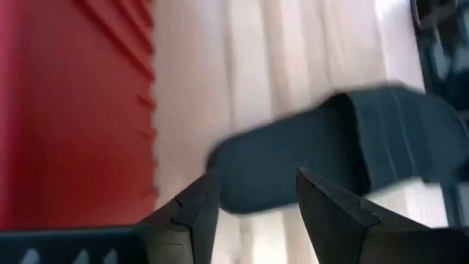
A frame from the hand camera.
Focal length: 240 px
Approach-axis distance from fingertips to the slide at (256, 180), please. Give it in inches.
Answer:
Still 4.4 in.
